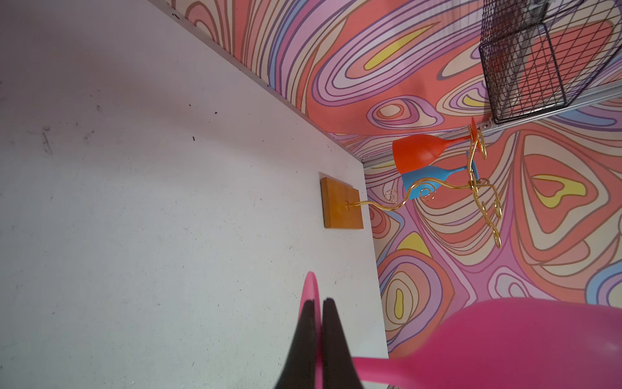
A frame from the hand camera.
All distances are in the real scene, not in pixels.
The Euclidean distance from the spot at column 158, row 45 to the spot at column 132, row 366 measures 344mm.
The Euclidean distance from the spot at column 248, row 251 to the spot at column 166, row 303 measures 121mm.
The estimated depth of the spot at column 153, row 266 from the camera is 233mm.
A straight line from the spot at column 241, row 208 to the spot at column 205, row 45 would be 249mm long.
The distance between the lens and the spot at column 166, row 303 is 236mm.
